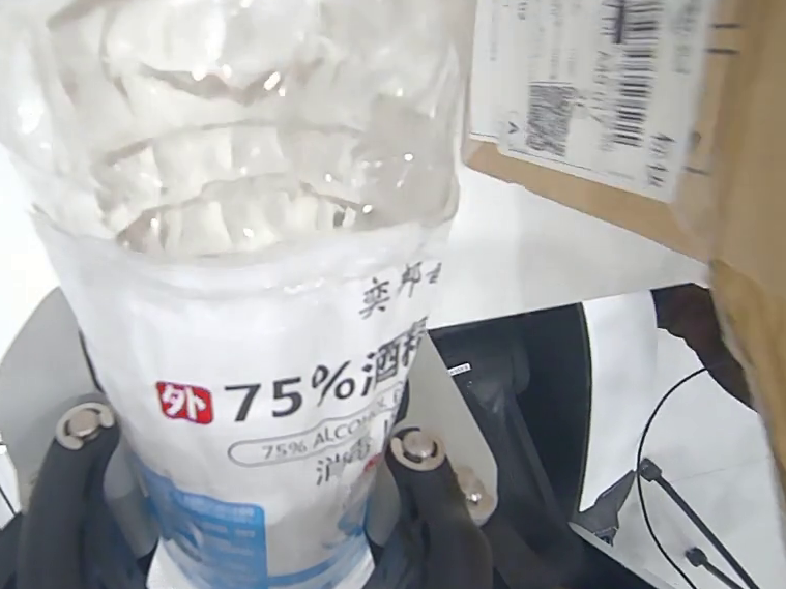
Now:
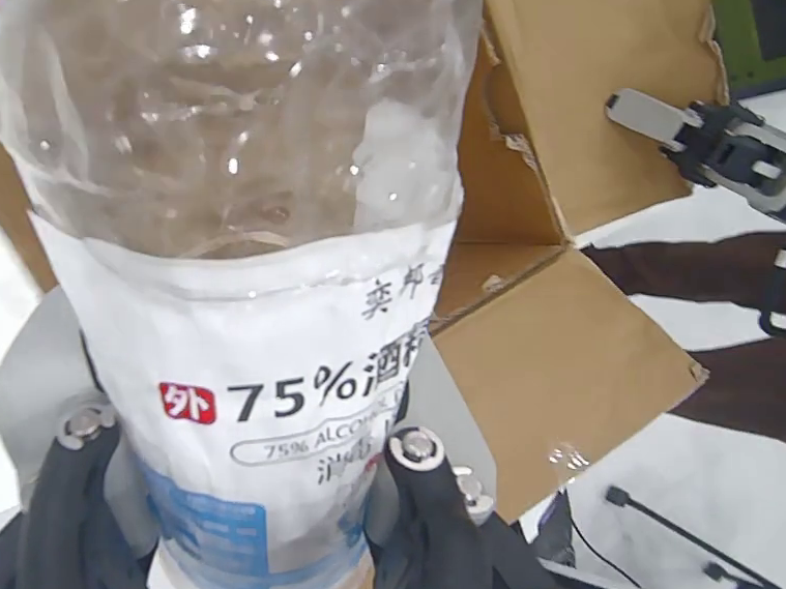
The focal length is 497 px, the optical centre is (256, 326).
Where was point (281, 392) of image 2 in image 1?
moved
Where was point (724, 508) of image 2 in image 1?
[734, 505]
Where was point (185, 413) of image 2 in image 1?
moved
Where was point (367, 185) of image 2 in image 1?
moved
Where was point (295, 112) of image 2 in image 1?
moved
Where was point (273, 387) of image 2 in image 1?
moved
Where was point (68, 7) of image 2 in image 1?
moved
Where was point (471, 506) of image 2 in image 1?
on the gripper
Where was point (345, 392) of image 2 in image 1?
moved
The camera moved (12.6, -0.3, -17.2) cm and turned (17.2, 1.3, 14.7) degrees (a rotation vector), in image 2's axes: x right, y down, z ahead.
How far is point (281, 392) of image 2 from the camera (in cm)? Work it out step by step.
In image 1: it moved, so can't triangulate
Estimated depth ≈ 7.3 cm
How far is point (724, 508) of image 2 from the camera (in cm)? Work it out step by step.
In image 1: (734, 505)
Lens distortion: too large to triangulate
Estimated depth ≈ 151.3 cm
